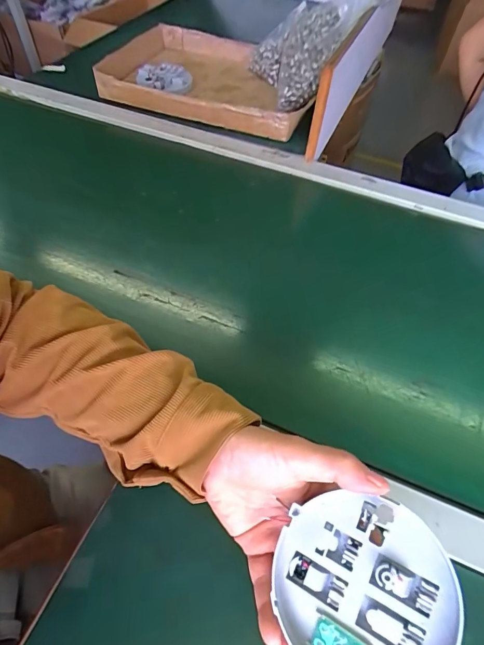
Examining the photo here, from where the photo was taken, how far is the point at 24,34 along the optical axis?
4.765ft

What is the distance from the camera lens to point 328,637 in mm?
229

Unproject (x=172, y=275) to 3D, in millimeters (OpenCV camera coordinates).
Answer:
(-191, -129, 1050)

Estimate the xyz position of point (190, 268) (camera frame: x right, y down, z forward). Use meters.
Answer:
(-0.137, -0.144, 1.019)

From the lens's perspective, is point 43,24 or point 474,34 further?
point 43,24

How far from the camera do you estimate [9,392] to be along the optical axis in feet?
1.034

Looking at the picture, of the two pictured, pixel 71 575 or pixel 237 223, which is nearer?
pixel 71 575

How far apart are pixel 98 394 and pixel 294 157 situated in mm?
502

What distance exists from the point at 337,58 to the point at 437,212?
0.259m

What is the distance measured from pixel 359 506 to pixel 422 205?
1.555ft

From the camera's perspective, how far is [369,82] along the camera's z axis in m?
1.294

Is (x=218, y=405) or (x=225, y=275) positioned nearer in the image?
(x=218, y=405)

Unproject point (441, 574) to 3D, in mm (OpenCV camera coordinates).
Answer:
(116, 147, 223)

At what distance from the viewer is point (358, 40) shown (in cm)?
61.1

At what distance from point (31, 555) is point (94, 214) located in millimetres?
693

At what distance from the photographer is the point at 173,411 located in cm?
28.9

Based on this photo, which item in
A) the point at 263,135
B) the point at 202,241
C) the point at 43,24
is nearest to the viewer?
the point at 263,135

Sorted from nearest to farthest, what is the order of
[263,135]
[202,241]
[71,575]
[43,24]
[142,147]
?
[71,575], [263,135], [142,147], [202,241], [43,24]

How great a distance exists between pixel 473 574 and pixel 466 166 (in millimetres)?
759

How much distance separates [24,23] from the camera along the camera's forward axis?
142.6cm

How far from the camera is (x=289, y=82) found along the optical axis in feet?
2.190

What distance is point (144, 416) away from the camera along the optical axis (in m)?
0.302

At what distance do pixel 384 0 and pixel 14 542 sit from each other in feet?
3.206
